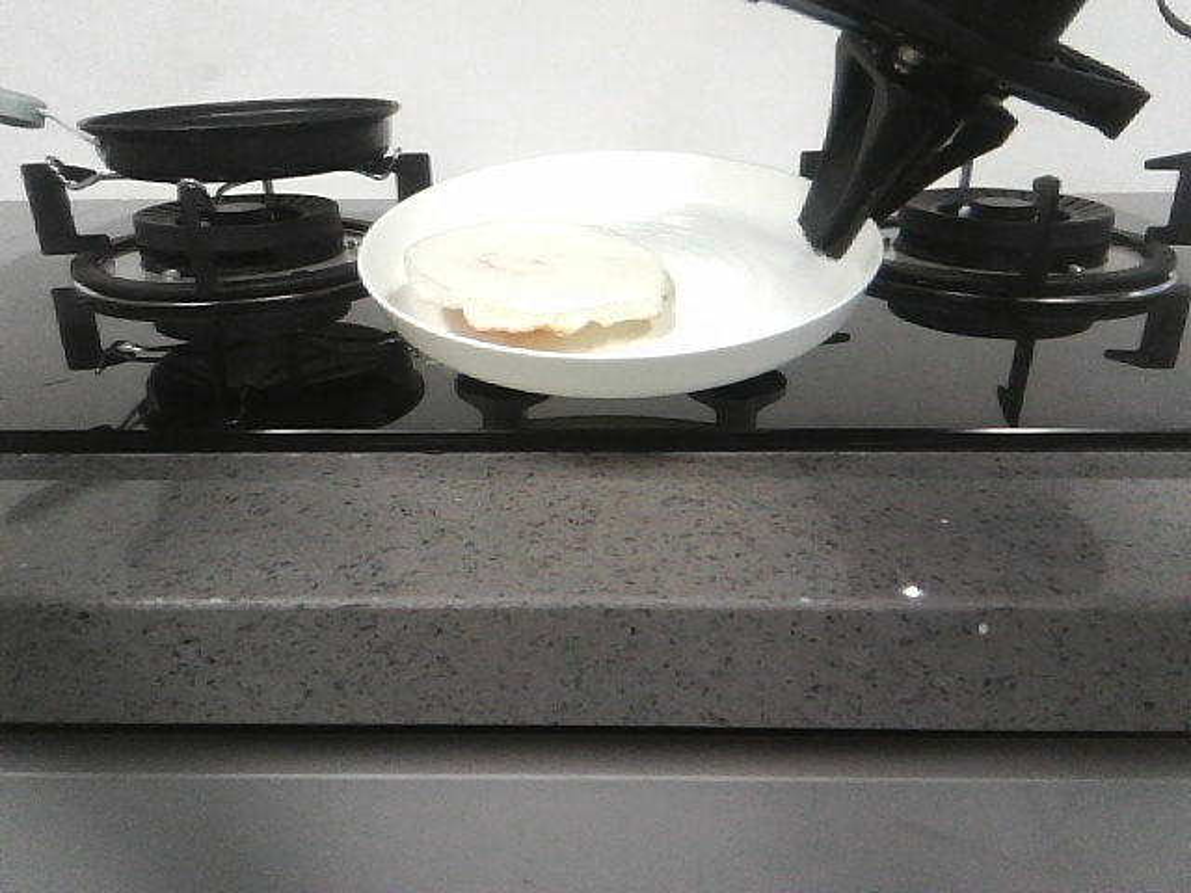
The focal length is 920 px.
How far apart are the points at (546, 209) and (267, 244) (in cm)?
17.1
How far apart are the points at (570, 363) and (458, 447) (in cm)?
7.2
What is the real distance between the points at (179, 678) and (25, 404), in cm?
77.0
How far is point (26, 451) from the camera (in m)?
0.313
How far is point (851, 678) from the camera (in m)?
0.239
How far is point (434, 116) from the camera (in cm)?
76.5
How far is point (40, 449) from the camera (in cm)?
31.4
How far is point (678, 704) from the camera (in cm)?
24.2
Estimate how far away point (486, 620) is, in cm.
23.3
